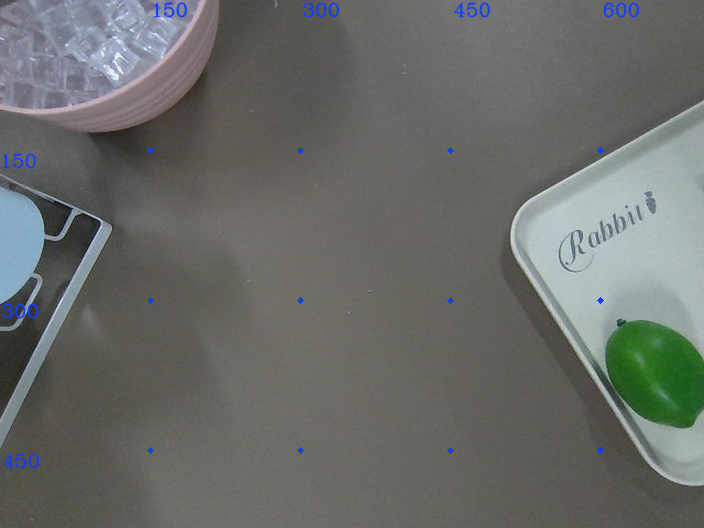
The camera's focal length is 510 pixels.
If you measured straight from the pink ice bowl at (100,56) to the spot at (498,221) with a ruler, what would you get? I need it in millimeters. ~303 mm
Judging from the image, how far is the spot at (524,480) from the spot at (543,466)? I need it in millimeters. ~16 mm
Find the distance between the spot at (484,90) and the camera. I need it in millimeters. ~401 mm
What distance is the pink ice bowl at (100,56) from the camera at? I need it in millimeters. ~348 mm
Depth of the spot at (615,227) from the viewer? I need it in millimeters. ~374 mm
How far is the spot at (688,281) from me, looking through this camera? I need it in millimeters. ~364 mm
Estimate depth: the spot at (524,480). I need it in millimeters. ~347 mm
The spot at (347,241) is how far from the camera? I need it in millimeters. ~384 mm
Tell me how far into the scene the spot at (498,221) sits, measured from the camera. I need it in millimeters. ~381 mm
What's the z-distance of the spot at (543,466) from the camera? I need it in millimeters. ~348 mm
